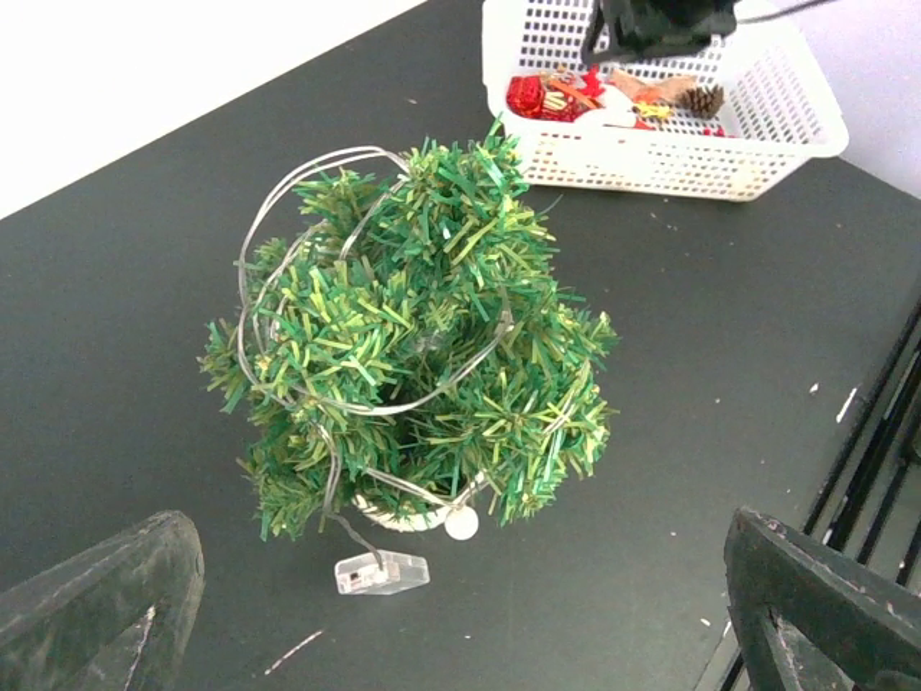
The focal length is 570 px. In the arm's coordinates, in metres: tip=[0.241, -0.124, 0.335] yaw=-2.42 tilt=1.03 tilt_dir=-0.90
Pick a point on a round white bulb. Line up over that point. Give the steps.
Round white bulb: at (462, 524)
Going straight down, the gripper lands at: (425, 671)
Error right in the picture ≈ 0.012 m
Error up in the picture ≈ 0.051 m
Picture right, in the arm's axes = (cos(yaw), sin(yaw)) = (cos(-2.42), sin(-2.42)) = (-0.751, -0.661)
Picture up, in the arm's axes = (-sin(yaw), cos(yaw)) = (0.661, -0.751)
Move = error right * picture right + error up * picture up = 0.012 * (-0.751, -0.661) + 0.051 * (0.661, -0.751) = (0.025, -0.046) m
Goal = tip + move = (0.241, -0.124) + (0.025, -0.046) = (0.266, -0.170) m
Distance to move = sqrt(0.025^2 + (-0.046)^2) = 0.052 m
Lined up to begin with (within 0.02 m)? 0.052 >= 0.02, so no
